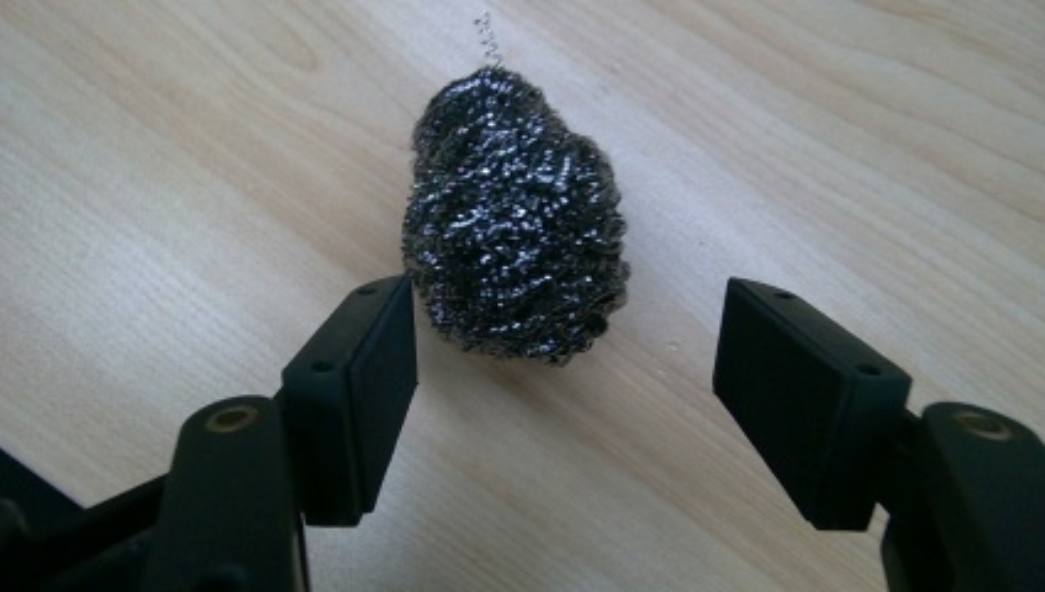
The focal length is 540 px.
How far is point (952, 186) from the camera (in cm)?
16.9
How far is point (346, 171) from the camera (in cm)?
15.5
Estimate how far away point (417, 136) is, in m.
0.12
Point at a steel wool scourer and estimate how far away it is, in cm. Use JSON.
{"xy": [516, 215], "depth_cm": 10.7}
